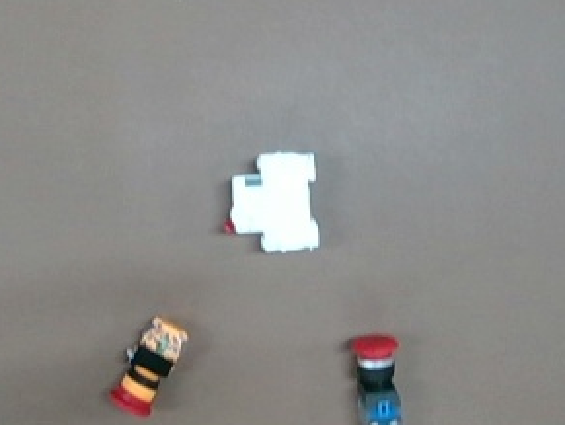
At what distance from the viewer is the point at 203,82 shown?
0.63 metres

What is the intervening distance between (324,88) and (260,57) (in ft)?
0.20

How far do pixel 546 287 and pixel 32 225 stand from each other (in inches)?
17.24

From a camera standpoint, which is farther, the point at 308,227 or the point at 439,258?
the point at 439,258

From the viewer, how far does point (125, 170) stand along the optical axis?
625 millimetres

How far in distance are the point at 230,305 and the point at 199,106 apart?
0.554ft

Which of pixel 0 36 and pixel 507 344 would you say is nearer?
pixel 0 36

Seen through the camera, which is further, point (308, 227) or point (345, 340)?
point (345, 340)

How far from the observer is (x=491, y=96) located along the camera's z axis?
645mm

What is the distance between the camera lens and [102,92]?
0.62 m

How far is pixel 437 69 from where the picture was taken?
0.64 m

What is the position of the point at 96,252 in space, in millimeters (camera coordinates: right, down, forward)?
(-157, 33, 626)

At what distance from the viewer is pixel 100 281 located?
0.63m

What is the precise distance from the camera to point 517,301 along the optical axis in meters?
0.66

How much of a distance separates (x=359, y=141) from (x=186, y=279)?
0.611 feet

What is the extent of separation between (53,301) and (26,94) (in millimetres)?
175

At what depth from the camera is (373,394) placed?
0.61m

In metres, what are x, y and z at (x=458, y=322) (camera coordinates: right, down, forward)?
(0.148, 0.093, 0.652)

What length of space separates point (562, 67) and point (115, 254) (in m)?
0.41

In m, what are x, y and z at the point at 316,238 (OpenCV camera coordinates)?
(0.026, 0.021, 0.607)

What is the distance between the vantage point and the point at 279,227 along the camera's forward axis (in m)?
0.60
